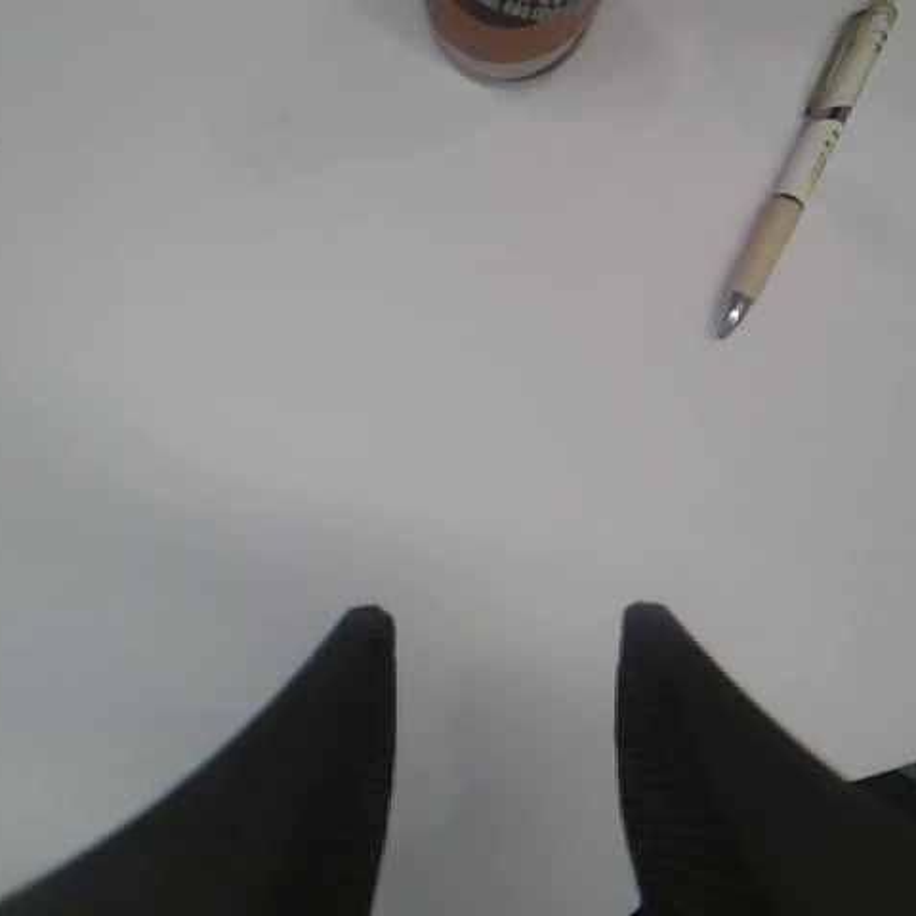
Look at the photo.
Operator: How should the TCP move vertically in its camera image, up or down, to point straight at the beige pen?
Robot: In the wrist camera frame, the gripper points at the beige pen by going up.
Operator: Still short of the beige pen after the jaws advance 0.4 m straight ahead?
Robot: Nope.
Operator: Please give the three-axis offset from the jaws to the coffee bottle. I need it in meters.
Robot: For the tool tip to get to the coffee bottle, move it 0.003 m to the right, 0.082 m up and 0.208 m forward.
Operator: Sideways move to line up with the beige pen, please. I need it in meters.
Robot: The left/right displacement of the beige pen relative to the tool tip is 0.107 m to the right.
